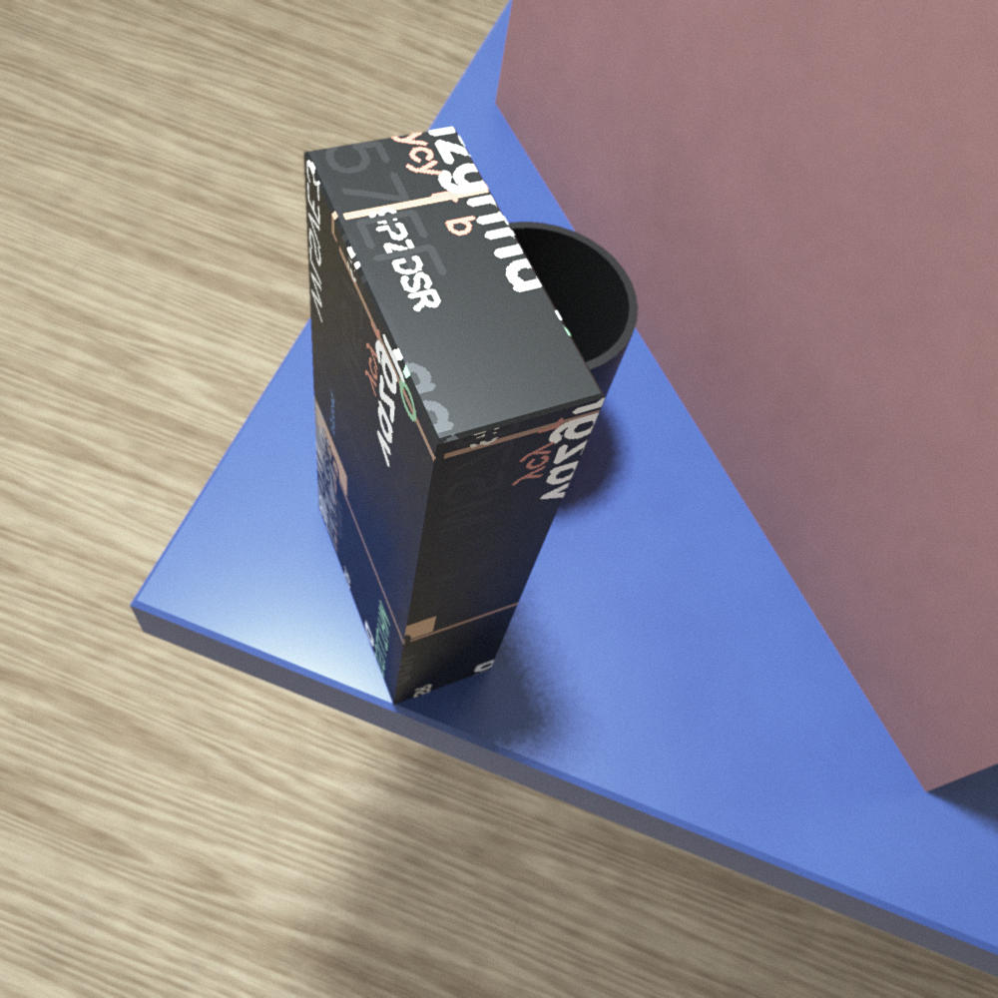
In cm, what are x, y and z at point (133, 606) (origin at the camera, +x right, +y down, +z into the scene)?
(-12.9, 3.8, 32.8)

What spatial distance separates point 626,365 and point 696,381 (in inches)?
1.38

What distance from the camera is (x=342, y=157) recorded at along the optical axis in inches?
8.28

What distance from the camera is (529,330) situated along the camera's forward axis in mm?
194

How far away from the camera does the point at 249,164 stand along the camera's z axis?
1733mm

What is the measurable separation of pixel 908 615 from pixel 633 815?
117mm

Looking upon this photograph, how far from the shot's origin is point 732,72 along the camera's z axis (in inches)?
12.42

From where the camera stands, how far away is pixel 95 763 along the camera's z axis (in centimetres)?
118.2

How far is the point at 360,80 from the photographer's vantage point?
1.893m

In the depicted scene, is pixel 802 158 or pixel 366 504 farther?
pixel 802 158

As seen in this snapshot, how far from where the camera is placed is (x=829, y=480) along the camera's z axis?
0.333 m

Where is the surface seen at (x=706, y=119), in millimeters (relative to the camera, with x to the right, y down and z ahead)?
(75, -137, 335)

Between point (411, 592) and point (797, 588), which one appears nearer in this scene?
point (411, 592)

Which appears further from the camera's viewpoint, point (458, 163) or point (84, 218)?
point (84, 218)

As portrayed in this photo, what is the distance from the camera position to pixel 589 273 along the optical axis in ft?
1.095

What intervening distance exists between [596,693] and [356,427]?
0.483 feet

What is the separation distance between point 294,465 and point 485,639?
11.5 centimetres

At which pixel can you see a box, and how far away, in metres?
(434, 401), 0.181 metres
